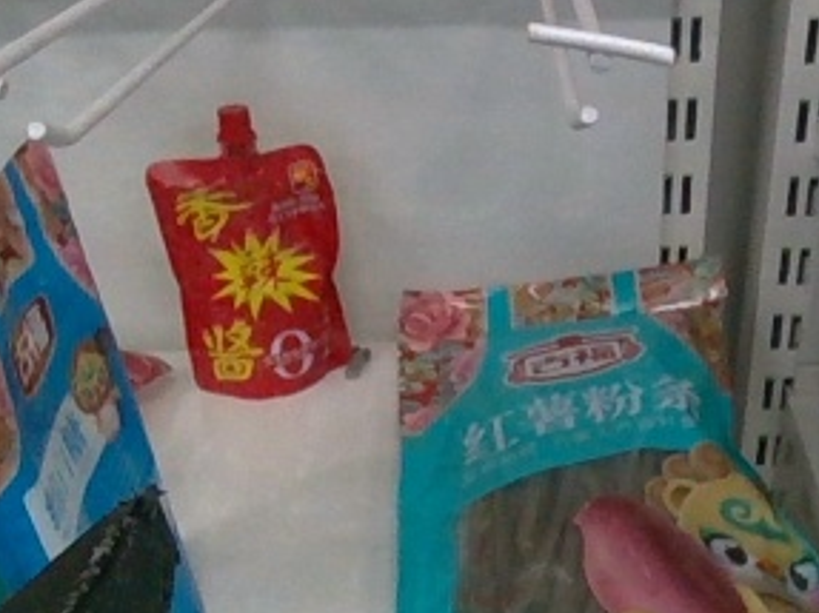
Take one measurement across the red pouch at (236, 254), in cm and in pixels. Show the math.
Actual span ≈ 9.2 cm
Edges: (174, 269), (338, 230)
Span in the image = √((338 - 174)² + (269 - 230)²) = 169 px
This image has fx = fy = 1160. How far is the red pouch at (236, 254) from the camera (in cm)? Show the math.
Distance from the camera = focal length · actual span / span in the image = 1160 · 9.2 / 169 = 63.1 cm
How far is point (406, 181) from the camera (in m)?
0.68
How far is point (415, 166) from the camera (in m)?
0.68
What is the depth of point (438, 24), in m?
0.63
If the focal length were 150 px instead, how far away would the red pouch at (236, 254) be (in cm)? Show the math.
Distance from the camera = focal length · actual span / span in the image = 150 · 9.2 / 169 = 8.2 cm
